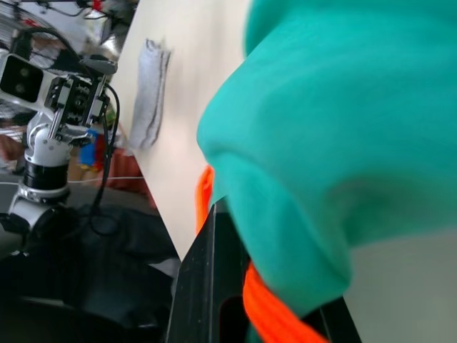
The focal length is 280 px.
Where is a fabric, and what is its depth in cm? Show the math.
Position in the image: (154, 58)
Edge pixels: (142, 148), (156, 42)
Size in the image = √((156 − 142)² + (148 − 42)²) = 107 px
Physical size ≈ 19.2 cm
Distance from the camera = focal length × physical size / size in the image = 280 × 19.2 / 107 = 50.2 cm
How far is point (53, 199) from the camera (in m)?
0.451
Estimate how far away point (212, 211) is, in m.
0.067
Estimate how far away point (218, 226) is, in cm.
6.5
